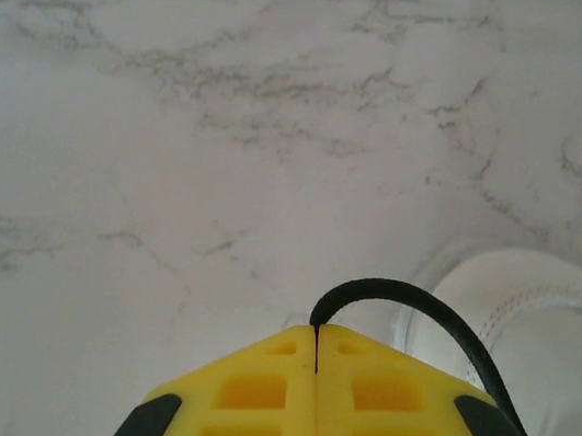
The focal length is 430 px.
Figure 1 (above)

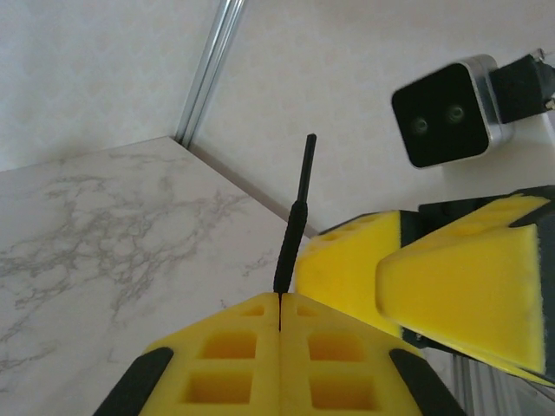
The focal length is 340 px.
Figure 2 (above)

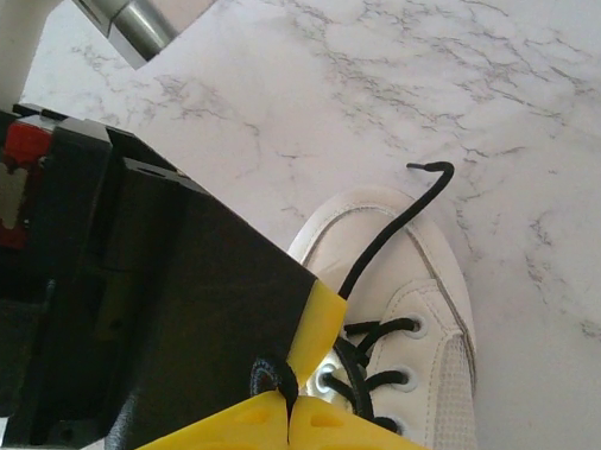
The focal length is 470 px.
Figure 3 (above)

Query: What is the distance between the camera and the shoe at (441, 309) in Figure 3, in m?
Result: about 0.158 m
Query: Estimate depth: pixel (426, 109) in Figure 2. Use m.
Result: about 0.159 m
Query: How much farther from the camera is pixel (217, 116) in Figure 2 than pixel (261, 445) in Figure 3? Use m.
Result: 0.681 m
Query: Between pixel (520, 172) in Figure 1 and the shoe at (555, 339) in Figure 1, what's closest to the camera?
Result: the shoe at (555, 339) in Figure 1
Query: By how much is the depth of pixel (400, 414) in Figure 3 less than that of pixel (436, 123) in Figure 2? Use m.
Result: 0.022 m
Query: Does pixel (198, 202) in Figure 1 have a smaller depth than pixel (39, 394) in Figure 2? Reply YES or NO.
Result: YES
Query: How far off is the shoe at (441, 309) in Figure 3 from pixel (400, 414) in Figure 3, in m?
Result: about 0.040 m
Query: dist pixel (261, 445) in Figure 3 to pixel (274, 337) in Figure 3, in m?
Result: about 0.035 m
